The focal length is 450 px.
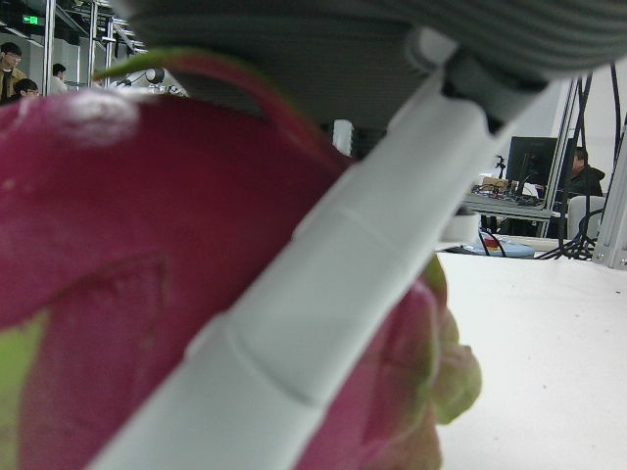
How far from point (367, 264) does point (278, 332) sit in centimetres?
1.5

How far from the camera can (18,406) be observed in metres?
0.072

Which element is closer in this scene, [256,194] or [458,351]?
[256,194]

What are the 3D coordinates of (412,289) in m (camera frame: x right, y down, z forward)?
(0.020, 0.012, 0.093)

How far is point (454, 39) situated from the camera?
2.53 inches

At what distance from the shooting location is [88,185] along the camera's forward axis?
2.99 inches

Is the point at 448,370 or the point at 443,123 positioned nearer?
the point at 443,123

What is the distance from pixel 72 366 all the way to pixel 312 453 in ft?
0.150

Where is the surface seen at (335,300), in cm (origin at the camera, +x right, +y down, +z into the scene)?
(0.3, 0.9, 6.2)

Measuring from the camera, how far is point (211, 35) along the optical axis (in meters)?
0.078

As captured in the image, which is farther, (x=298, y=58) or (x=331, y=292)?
(x=298, y=58)

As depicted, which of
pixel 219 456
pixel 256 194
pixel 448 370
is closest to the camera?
pixel 219 456

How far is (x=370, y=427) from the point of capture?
3.58 inches

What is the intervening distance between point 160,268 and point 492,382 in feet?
0.686

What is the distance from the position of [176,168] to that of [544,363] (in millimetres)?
258

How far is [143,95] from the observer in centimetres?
8.8

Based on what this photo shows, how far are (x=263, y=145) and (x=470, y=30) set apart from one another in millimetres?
41

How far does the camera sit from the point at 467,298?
1.234 ft

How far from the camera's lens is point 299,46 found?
8.0cm

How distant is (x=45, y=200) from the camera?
2.93 inches

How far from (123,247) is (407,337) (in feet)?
0.185

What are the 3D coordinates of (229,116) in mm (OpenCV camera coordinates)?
(-16, -23, 87)

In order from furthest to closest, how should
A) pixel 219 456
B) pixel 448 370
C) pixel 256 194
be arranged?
1. pixel 448 370
2. pixel 256 194
3. pixel 219 456
